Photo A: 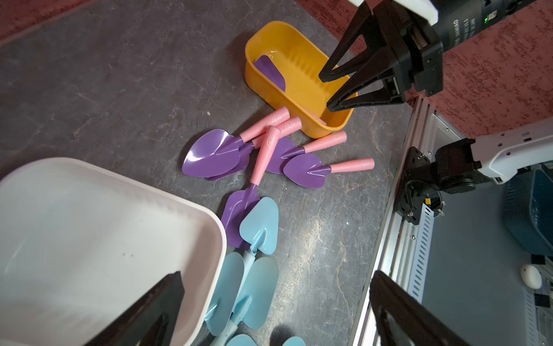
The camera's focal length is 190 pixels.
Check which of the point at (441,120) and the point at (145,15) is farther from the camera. It would be the point at (441,120).
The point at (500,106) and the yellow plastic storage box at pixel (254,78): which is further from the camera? It would be the point at (500,106).
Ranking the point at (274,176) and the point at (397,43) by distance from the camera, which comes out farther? That would be the point at (274,176).
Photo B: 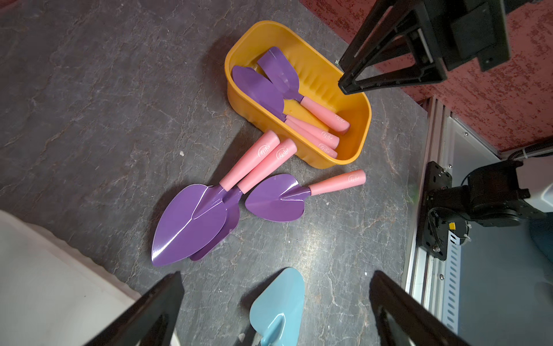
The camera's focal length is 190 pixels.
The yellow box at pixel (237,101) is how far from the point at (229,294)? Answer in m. Estimated: 0.251 metres.
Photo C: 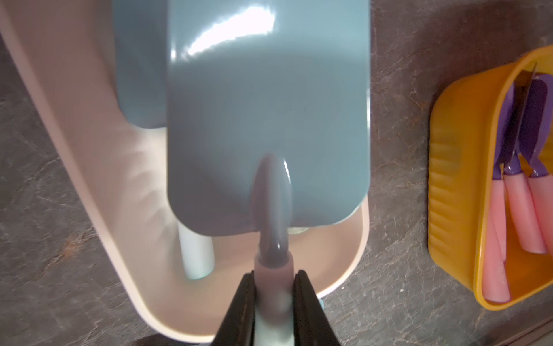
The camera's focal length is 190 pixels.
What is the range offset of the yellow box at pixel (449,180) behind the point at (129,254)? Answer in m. The gap is 0.086 metres.
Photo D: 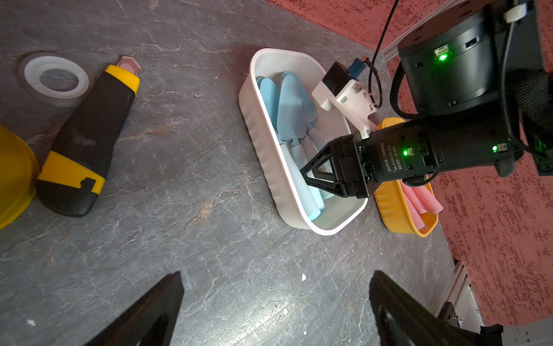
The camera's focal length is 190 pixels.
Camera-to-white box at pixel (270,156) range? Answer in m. About 0.249 metres.
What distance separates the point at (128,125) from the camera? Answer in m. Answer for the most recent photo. Maybe 0.205 metres.
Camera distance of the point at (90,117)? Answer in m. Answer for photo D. It's 0.176 metres away.
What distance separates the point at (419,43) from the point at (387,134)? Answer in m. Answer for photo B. It's about 0.344 metres.
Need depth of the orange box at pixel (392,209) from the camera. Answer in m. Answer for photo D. Maybe 0.404 metres.
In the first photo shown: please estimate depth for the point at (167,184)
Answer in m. Looks like 0.313 metres.
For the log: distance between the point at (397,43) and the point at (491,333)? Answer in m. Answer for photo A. My estimate is 0.658 metres.
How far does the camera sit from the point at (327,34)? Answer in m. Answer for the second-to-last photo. 0.073 metres, roughly.
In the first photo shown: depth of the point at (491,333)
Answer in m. Around 0.444 metres.
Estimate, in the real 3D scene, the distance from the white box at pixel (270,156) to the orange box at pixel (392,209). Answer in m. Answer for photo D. Best guess: 0.309 metres.
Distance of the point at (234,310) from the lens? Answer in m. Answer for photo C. It's roughly 0.070 metres from the lens.
